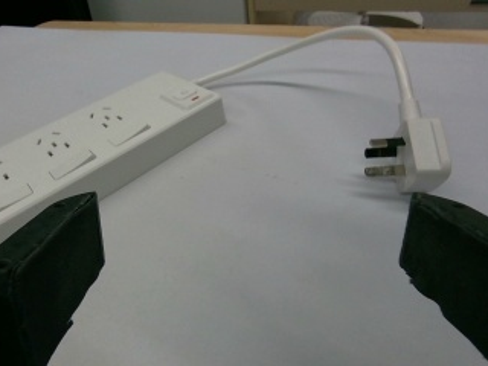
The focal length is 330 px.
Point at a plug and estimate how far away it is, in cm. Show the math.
Pixel: (417, 148)
Edges: (407, 119), (407, 192)
Size in the image = 192 - 119 = 73 px
Actual size ≈ 4.0 cm
Distance from the camera = focal length × actual size / size in the image = 330 × 4.0 / 73 = 18.1 cm
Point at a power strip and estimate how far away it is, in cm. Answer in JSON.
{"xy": [89, 153], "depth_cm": 22.1}
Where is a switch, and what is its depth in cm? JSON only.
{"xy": [2, 202], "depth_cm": 19.8}
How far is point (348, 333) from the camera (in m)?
0.141
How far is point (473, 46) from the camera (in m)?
0.313
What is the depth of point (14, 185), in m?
0.209
